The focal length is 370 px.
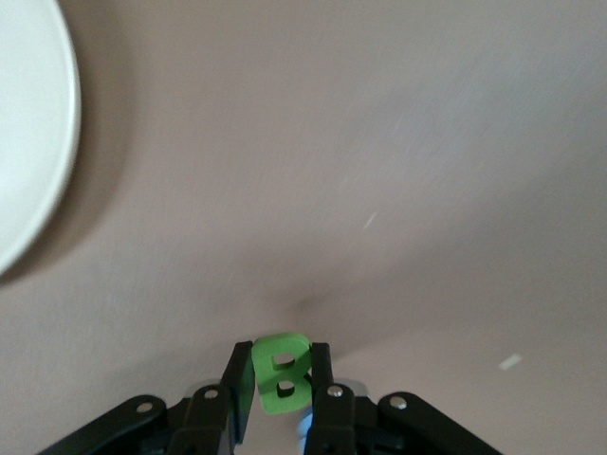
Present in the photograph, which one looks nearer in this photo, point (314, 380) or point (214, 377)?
point (314, 380)

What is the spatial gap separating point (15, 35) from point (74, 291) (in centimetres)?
12.8

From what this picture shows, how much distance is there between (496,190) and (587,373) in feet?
0.344

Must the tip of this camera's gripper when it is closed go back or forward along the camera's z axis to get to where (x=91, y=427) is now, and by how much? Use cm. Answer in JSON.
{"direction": "back", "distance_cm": 6.4}

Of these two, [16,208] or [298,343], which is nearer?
[298,343]

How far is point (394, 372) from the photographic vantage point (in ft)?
0.613

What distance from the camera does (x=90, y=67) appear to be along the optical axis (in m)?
0.182

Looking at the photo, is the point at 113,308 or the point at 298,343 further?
the point at 113,308

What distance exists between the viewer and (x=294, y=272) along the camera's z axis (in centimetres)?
18.5

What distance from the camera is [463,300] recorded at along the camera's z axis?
184 millimetres

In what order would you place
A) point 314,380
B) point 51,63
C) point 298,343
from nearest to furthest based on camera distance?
point 314,380, point 298,343, point 51,63

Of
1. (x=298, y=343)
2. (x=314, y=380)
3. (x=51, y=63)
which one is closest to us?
(x=314, y=380)

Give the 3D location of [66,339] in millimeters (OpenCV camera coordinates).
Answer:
(-124, 58, 189)

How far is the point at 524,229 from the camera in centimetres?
18.2

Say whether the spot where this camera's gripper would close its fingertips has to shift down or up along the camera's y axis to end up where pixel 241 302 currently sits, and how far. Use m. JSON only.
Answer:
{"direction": "up", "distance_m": 0.022}

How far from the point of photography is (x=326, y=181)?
0.599 feet

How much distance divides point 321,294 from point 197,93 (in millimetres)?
118

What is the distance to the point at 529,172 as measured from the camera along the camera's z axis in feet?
0.593

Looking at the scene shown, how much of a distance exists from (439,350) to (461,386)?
22mm

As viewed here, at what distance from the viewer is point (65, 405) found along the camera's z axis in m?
0.191

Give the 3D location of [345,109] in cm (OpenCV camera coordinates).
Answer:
(2.0, -5.9, 18.1)

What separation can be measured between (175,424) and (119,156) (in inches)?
5.24

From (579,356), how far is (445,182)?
0.369ft

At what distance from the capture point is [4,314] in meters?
0.189

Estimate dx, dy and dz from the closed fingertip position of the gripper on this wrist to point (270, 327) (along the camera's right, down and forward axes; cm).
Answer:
(-0.7, -1.0, 2.3)

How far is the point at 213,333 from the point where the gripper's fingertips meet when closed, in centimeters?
4.4

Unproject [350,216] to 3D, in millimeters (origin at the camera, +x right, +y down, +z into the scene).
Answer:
(22, -6, 183)
